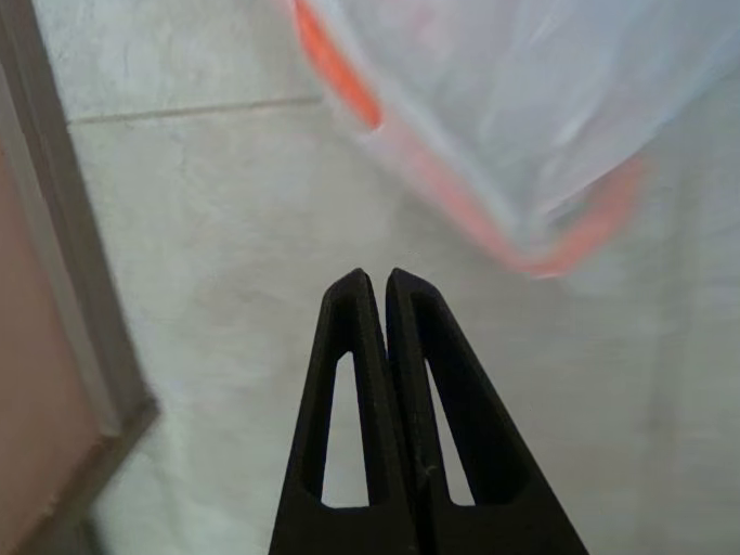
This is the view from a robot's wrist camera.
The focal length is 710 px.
Operator: Distance from camera: which is greater, the spot at (164, 207) or the spot at (716, 132)? Use a full sentence.
Robot: Of the two, the spot at (164, 207) and the spot at (716, 132), the farther is the spot at (164, 207).
Operator: Distance of the spot at (171, 477) from the lens? Use a full sentence.
Robot: The camera is separated from the spot at (171, 477) by 45.6 cm.
Operator: Please tell me the depth of the spot at (51, 49) as seen from the camera. Use a full sentence.
Robot: From the look of it, the spot at (51, 49) is 35.7 cm from the camera.
Operator: The spot at (283, 150) — depth? Use a full sentence.
Robot: The distance from the camera to the spot at (283, 150) is 35.7 cm.
Operator: If I'm looking through this camera, how far away is the spot at (254, 12)? Use a full sentence.
Robot: The range from the camera to the spot at (254, 12) is 33.5 cm.
